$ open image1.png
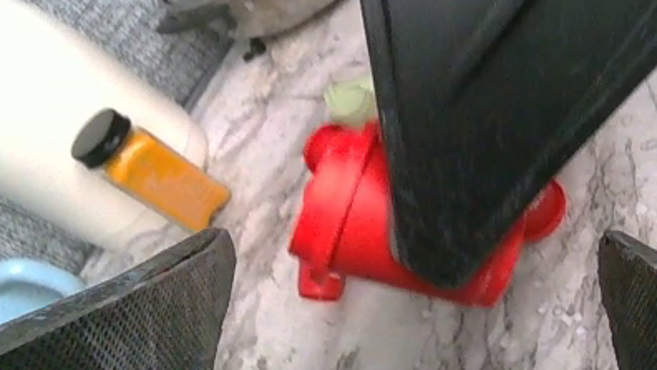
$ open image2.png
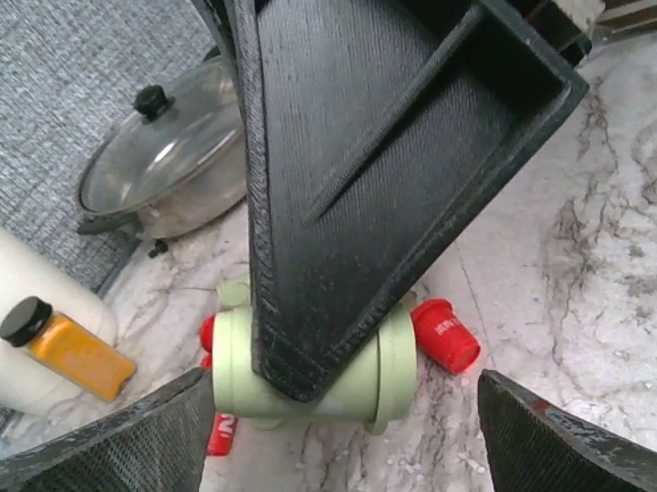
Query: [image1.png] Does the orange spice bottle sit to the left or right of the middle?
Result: Left.
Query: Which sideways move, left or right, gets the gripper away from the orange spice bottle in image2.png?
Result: Right.
